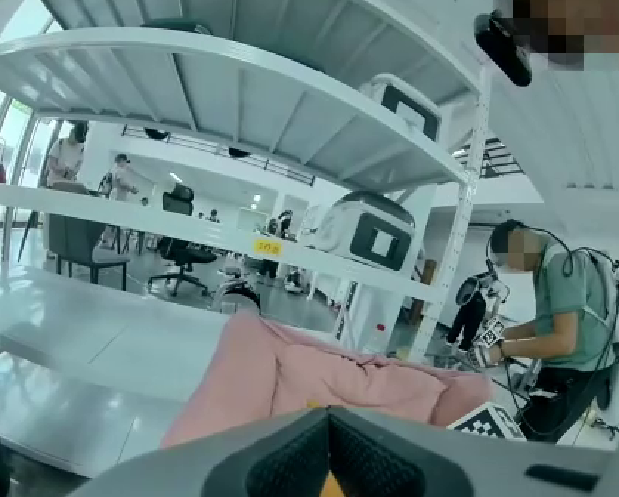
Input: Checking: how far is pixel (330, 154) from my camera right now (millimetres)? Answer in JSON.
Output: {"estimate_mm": 912}
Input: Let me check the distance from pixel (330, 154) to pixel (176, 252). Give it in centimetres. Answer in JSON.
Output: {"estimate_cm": 186.1}
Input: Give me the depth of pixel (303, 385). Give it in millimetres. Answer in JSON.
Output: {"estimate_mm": 371}
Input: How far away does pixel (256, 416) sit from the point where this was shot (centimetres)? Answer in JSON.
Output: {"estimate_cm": 32.2}
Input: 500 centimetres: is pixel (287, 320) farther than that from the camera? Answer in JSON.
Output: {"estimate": false}
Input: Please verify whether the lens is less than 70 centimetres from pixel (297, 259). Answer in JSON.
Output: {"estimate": true}
